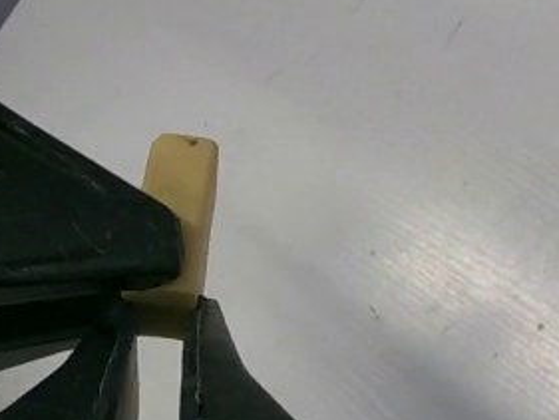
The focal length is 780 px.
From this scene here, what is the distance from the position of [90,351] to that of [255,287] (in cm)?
31.7

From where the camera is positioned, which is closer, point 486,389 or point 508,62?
point 486,389

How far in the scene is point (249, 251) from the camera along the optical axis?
1.431 feet

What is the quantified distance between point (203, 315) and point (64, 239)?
0.027 meters

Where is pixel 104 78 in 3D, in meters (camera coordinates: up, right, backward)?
(0.094, -0.126, -0.552)

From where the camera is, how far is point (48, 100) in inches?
22.66

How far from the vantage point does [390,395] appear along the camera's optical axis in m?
0.369

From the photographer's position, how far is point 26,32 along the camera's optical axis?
24.50 inches

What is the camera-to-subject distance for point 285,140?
45.1 centimetres

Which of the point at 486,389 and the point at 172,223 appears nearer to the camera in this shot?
the point at 172,223

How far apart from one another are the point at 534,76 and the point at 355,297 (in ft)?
0.449

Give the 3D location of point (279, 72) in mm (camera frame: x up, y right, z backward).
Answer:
(82, -1, -471)

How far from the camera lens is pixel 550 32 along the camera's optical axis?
393mm

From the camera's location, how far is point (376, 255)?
1.305 ft

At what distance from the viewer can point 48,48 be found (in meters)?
0.598

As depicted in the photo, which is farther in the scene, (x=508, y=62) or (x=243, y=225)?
(x=243, y=225)

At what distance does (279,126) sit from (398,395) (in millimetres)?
170

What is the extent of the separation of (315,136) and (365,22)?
0.071m

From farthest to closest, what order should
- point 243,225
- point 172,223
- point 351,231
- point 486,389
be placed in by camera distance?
point 243,225, point 351,231, point 486,389, point 172,223

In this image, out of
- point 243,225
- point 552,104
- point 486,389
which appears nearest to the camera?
point 486,389

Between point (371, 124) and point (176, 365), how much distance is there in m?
0.333

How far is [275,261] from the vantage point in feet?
1.396

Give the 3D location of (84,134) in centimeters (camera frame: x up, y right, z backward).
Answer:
(5.3, -13.8, -54.1)
